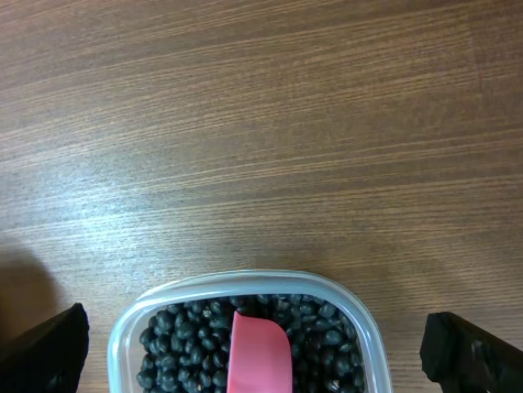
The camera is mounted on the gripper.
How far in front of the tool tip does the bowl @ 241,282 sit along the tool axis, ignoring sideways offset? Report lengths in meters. About 0.089 meters, forward only.
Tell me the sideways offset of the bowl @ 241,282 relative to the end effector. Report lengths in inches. That's 0.5 inches to the left.
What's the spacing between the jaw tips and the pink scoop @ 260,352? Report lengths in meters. 0.110 meters.
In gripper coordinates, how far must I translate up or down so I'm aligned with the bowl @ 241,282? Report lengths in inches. You'd move 2.1 inches down.
